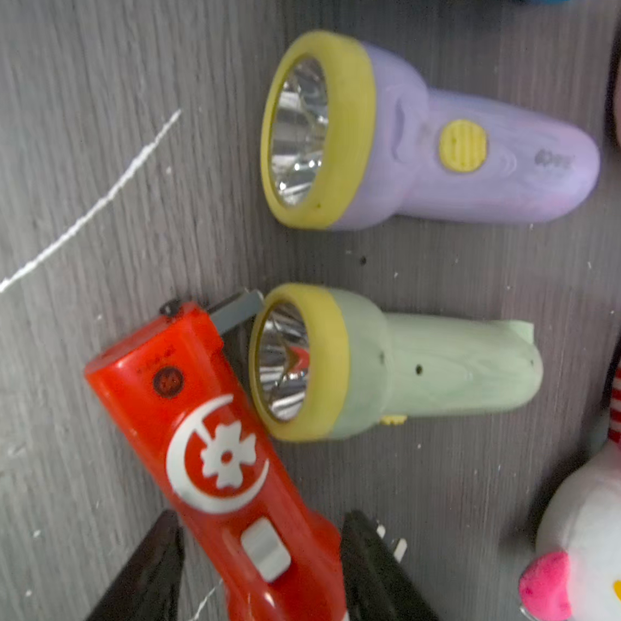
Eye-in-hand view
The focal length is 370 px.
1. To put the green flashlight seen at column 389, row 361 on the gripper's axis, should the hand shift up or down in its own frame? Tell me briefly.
You'd move up.
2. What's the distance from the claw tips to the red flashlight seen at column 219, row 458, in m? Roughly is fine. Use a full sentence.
The straight-line distance between the gripper tips and the red flashlight seen at column 219, row 458 is 0.02 m.
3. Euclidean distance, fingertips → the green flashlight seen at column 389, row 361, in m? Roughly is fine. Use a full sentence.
The gap between the jaw tips and the green flashlight seen at column 389, row 361 is about 0.05 m.
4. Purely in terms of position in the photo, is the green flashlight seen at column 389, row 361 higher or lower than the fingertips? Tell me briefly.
In the photo, the green flashlight seen at column 389, row 361 appears higher than the fingertips.
